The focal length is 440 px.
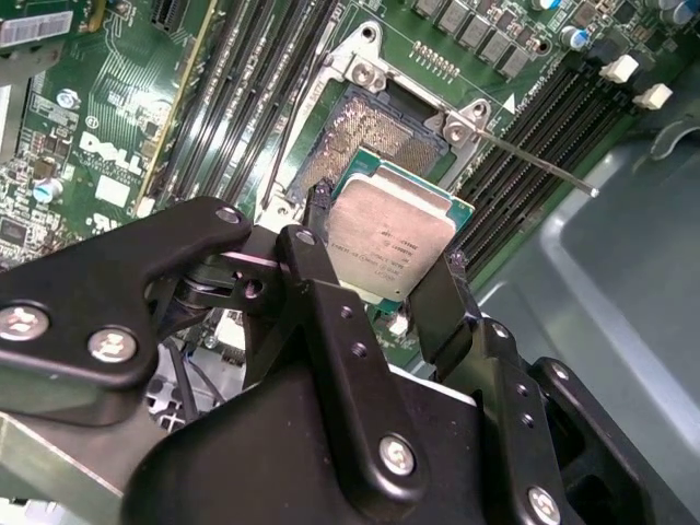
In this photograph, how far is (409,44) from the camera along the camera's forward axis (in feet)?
0.55

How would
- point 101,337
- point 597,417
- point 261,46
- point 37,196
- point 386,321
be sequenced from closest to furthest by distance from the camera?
point 101,337, point 597,417, point 261,46, point 37,196, point 386,321

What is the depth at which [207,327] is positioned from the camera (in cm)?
24.0

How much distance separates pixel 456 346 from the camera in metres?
0.13

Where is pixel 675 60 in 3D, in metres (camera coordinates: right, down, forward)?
(0.133, -0.081, 0.174)

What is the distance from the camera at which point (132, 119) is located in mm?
181

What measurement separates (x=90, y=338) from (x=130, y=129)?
5.92 inches

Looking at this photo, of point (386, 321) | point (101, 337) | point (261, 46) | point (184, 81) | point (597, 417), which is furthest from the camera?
point (386, 321)

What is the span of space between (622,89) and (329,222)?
12.8 centimetres

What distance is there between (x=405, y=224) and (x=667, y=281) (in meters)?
0.10

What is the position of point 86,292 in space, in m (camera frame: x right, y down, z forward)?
(-0.041, 0.005, 0.067)

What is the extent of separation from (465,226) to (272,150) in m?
0.10

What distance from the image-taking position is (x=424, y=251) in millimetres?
152

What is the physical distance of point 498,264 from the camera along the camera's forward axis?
22.5cm

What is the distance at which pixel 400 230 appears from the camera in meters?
0.15

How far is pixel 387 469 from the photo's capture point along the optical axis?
59mm

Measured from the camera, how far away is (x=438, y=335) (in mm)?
136

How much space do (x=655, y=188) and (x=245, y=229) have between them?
16.4cm

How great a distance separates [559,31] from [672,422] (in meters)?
0.14

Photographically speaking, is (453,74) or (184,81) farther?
(453,74)

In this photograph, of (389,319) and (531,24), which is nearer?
(531,24)

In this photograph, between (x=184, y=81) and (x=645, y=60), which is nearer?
(x=184, y=81)

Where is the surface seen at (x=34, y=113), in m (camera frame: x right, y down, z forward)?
(-0.130, -0.061, 0.177)
